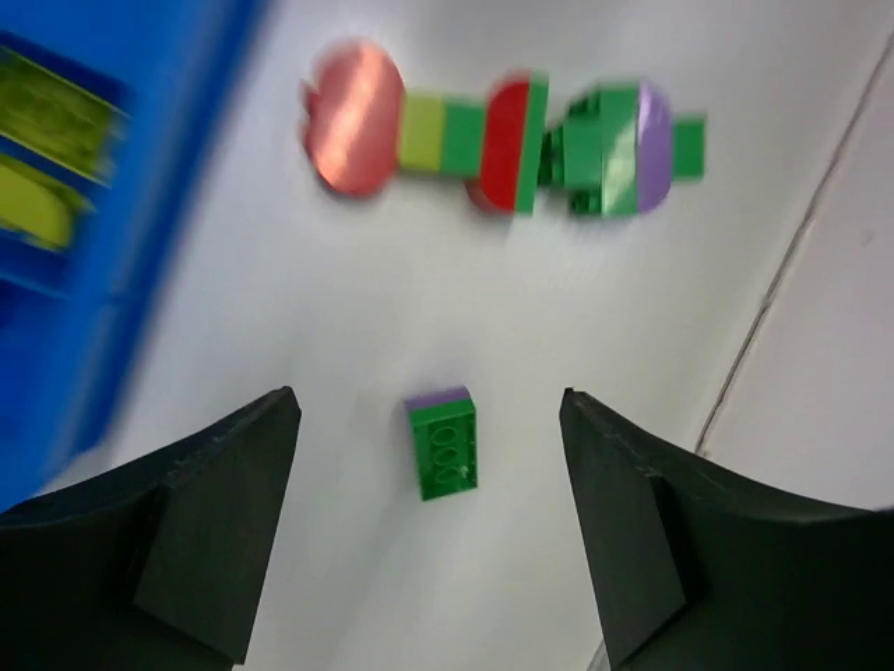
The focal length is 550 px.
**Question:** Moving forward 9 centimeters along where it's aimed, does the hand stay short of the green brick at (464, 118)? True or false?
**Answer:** true

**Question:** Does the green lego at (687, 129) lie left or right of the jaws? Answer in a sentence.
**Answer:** It's right for the green lego at (687, 129).

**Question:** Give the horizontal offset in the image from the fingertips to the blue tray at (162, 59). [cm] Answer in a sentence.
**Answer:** I'd say 9 centimeters to the left.

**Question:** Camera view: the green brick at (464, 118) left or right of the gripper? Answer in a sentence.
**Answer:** That's right.

